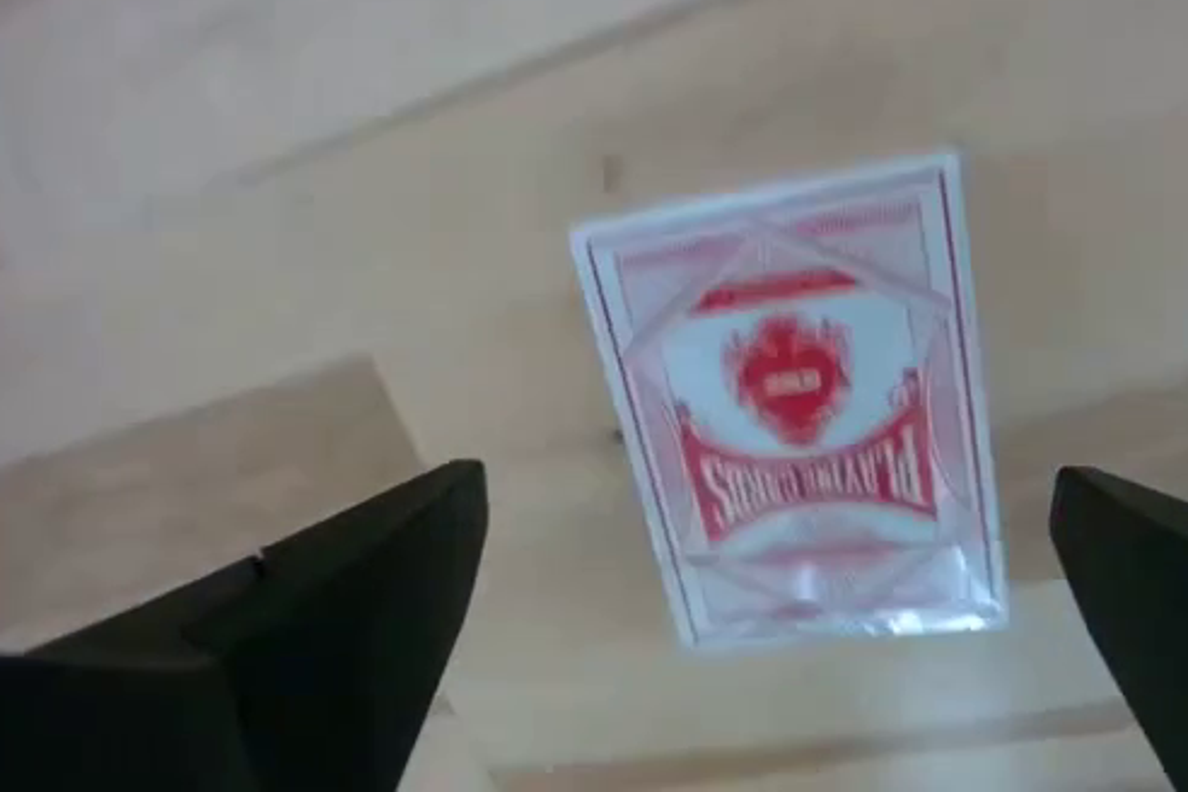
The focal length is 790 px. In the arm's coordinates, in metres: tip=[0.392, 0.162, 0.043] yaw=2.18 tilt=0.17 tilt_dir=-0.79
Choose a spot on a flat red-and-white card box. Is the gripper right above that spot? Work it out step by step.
Flat red-and-white card box: pixel (798, 399)
Spot straight below the gripper: (800, 356)
Offset right in the picture ≈ 0.000 m
Offset up in the picture ≈ -0.009 m
Picture right, in the arm's axes = (cos(yaw), sin(yaw)) = (cos(2.18), sin(2.18)) = (-0.572, 0.820)
Picture up, in the arm's axes = (-sin(yaw), cos(yaw)) = (-0.820, -0.572)
Move = offset right * picture right + offset up * picture up = 0.000 * (-0.572, 0.820) + (-0.009) * (-0.820, -0.572) = (0.007, 0.005) m
Goal = tip + move = (0.392, 0.162) + (0.007, 0.005) = (0.399, 0.167) m
Length of the move = sqrt(0.007^2 + 0.005^2) = 0.009 m
Lined up (within 0.02 m)? 0.009 < 0.02, so yes
